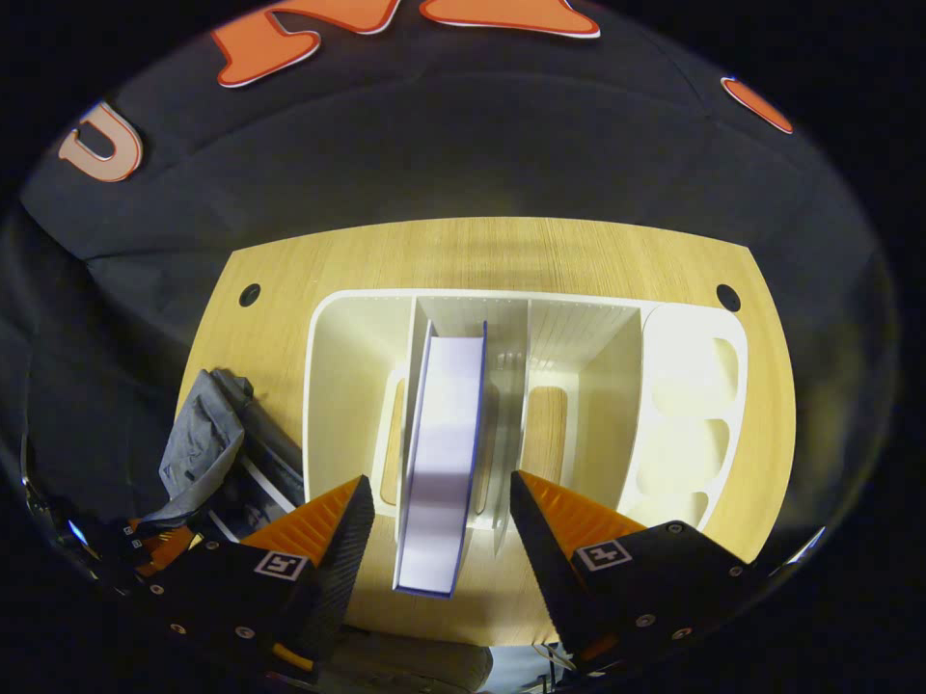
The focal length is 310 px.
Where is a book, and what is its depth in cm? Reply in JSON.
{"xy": [441, 453], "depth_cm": 13.2}
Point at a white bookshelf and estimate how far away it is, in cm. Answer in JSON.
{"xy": [349, 386], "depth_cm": 30.8}
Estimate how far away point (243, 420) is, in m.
0.378
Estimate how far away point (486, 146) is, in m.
0.273
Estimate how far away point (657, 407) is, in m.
0.168
